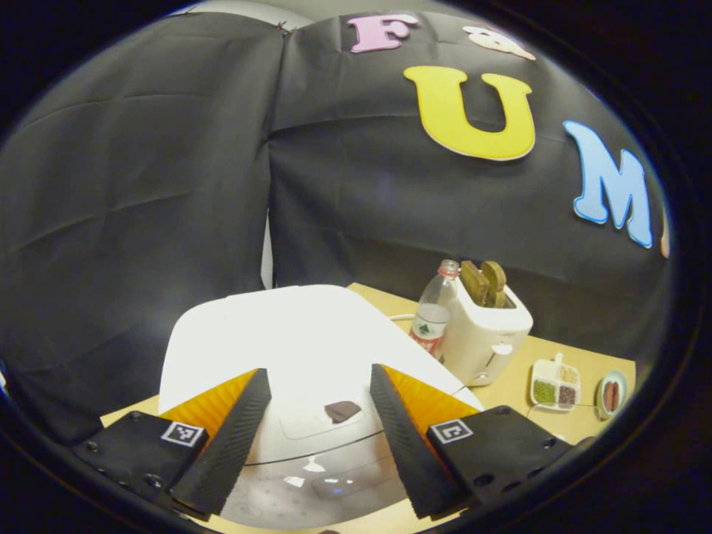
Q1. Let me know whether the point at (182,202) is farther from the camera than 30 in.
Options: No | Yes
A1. No

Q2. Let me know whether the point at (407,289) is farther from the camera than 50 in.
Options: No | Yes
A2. No

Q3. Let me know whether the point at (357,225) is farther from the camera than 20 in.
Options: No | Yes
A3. Yes

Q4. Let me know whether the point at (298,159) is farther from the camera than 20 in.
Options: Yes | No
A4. Yes

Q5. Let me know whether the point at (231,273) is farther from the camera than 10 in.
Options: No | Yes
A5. Yes

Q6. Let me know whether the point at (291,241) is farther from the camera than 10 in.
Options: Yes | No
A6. Yes

